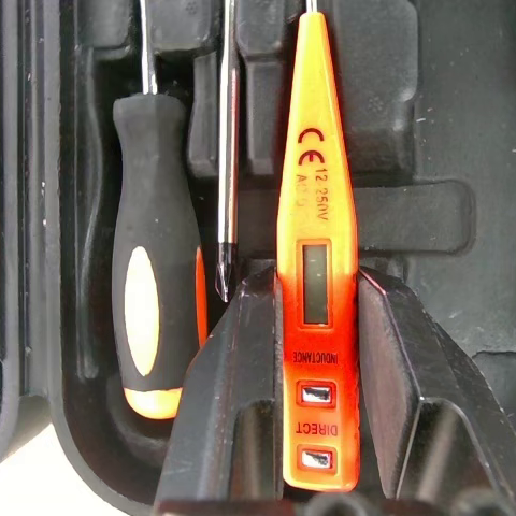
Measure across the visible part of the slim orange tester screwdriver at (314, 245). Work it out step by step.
True size ≈ 1.8 cm
Opposite edges: (277, 246), (357, 245)
Apparent size = √((357 - 277)² + (246 - 245)²) = 80 px
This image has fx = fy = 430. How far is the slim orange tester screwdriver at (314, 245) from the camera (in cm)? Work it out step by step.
Distance = focal length · true size / apparent size = 430 · 1.8 / 80 = 9.7 cm
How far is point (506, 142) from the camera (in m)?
0.10
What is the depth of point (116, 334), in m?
0.10
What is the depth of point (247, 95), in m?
0.10
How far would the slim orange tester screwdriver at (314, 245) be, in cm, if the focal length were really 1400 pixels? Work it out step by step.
Distance = focal length · true size / apparent size = 1400 · 1.8 / 80 = 31.5 cm
